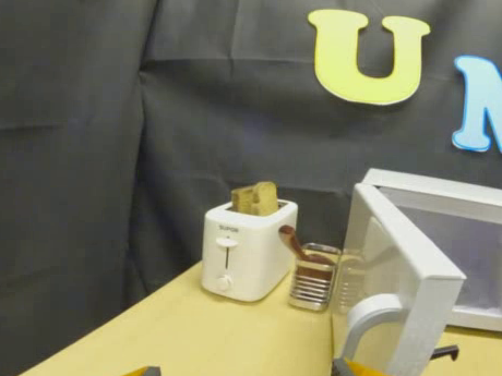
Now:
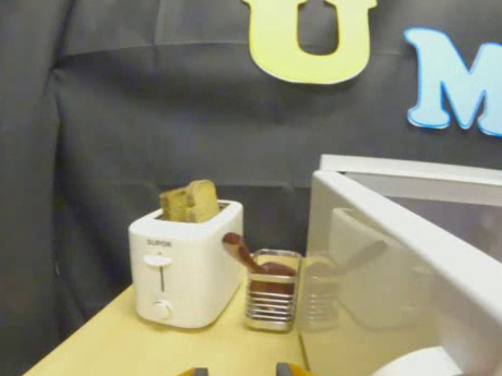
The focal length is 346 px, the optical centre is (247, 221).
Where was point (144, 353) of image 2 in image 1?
[201, 319]
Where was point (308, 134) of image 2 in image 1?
[361, 149]
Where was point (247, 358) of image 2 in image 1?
[286, 330]
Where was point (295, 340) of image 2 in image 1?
[326, 320]
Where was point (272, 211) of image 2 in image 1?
[321, 214]
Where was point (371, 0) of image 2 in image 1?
[425, 27]
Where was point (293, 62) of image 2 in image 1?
[352, 83]
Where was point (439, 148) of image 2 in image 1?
[478, 170]
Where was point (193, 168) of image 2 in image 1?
[258, 170]
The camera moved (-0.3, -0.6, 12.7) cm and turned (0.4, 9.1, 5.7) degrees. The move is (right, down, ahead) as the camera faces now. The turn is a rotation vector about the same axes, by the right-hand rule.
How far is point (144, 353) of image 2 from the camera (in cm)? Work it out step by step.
In image 1: (201, 319)
Lens distortion: too large to triangulate
Depth by eye ≈ 44.1 cm
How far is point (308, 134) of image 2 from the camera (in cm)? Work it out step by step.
In image 1: (361, 149)
Lens distortion: too large to triangulate
Depth by eye ≈ 82.3 cm
